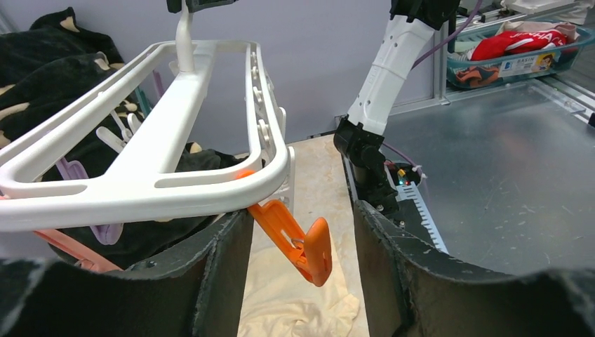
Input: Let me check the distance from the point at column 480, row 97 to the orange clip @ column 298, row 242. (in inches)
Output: 33.0 in
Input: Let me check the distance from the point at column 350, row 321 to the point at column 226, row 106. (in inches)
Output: 26.0 in
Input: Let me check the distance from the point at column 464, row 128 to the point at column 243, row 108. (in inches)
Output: 23.0 in
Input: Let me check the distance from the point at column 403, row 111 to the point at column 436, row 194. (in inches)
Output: 13.0 in
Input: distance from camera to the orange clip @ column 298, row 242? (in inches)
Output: 5.9 in
